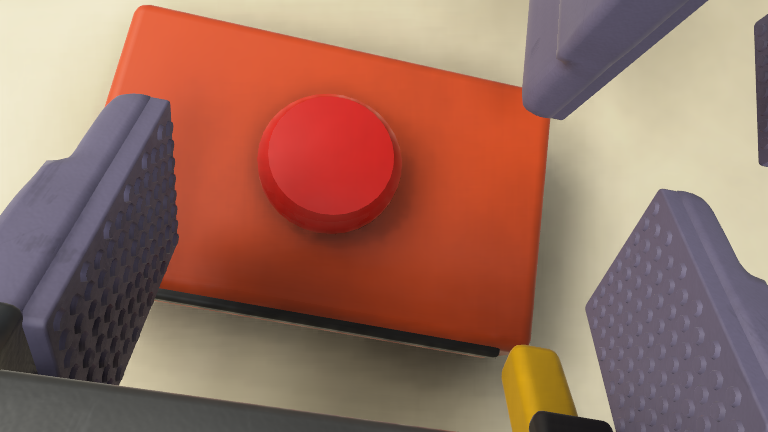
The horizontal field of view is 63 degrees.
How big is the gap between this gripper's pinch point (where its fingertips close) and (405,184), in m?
0.035

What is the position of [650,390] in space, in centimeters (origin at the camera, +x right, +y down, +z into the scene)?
(4.8, 3.2, 11.3)

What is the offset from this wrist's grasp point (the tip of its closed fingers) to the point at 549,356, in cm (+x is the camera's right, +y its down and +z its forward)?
(3.4, 3.2, 1.1)

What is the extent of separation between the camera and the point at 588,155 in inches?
8.33

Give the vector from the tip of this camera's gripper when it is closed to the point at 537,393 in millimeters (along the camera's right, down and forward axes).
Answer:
(28, 37, 0)

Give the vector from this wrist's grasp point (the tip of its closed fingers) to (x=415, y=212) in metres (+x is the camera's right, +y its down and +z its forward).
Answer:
(0.004, -0.001, 0.033)

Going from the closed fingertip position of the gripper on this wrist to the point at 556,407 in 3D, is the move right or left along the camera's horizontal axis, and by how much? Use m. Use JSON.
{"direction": "right", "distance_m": 0.031}

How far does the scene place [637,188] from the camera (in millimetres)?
211

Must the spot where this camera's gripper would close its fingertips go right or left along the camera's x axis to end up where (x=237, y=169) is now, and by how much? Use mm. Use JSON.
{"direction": "left", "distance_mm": 42}

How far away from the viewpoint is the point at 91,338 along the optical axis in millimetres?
93

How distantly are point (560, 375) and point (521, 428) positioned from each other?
0.016 metres

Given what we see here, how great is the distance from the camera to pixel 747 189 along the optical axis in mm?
218

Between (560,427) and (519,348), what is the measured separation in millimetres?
28

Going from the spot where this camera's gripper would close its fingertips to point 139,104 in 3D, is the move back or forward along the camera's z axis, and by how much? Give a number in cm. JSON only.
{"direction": "back", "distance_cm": 2.1}

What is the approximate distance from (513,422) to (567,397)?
1.3 cm

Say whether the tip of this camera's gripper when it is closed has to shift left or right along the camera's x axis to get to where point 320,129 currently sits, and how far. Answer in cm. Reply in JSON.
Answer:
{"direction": "left", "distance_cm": 2.0}

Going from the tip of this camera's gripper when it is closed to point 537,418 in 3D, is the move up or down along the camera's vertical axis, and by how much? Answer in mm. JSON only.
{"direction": "down", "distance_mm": 38}

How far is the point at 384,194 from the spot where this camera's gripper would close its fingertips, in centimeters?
2.2

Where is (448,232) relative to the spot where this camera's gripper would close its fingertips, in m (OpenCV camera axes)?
(0.013, 0.004, 0.033)

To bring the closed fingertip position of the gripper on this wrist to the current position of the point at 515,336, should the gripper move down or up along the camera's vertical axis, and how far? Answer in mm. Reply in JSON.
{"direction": "down", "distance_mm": 31}
